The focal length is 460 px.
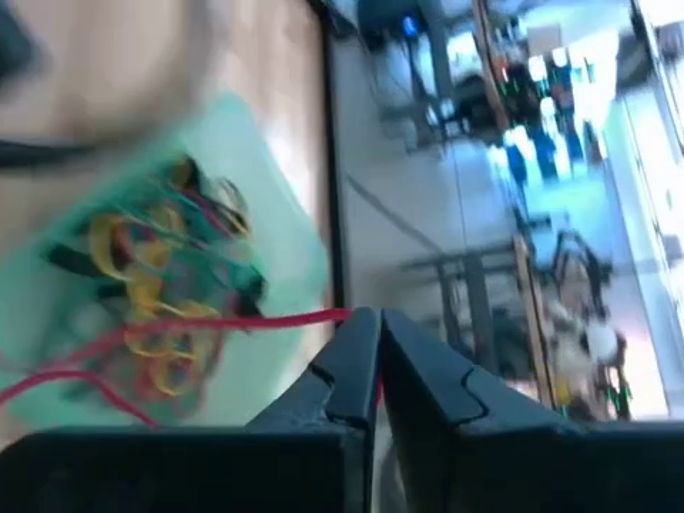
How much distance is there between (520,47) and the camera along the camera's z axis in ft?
10.873

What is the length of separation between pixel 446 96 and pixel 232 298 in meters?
3.356

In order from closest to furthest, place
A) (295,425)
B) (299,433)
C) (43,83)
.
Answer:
(299,433)
(295,425)
(43,83)

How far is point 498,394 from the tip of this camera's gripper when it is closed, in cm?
4.4

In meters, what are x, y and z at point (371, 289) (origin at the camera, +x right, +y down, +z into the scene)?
(0.172, 0.197, 2.750)

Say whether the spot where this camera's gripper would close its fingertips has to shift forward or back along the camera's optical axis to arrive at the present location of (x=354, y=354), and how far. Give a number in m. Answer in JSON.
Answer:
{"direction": "back", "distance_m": 0.029}

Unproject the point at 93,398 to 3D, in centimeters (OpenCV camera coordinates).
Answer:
(-15.1, 8.6, 28.2)

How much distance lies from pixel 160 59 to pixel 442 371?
40.0 centimetres

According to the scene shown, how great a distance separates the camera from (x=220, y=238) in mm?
380

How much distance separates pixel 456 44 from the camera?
11.770 feet

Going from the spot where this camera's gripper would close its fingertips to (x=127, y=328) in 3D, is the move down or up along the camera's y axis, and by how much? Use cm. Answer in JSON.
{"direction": "down", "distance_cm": 2.9}

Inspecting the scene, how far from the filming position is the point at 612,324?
3170 millimetres

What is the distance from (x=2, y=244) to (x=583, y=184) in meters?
3.974

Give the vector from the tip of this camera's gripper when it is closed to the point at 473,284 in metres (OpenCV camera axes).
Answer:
(0.918, 0.178, 3.169)

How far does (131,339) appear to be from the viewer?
304 mm

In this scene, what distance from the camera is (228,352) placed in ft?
1.296

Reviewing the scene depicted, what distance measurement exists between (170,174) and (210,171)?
42 millimetres

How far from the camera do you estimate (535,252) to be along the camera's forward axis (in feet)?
10.973

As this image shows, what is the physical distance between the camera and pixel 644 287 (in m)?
3.414

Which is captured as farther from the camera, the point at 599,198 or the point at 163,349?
the point at 599,198

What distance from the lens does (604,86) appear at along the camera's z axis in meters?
3.574

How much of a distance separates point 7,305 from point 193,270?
4.76 inches

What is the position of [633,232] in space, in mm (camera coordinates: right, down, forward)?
(2221, -179, 3511)

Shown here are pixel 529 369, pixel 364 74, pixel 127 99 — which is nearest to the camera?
pixel 127 99

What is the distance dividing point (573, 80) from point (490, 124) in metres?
0.740

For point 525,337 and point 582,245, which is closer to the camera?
point 525,337

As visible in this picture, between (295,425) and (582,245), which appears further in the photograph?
(582,245)
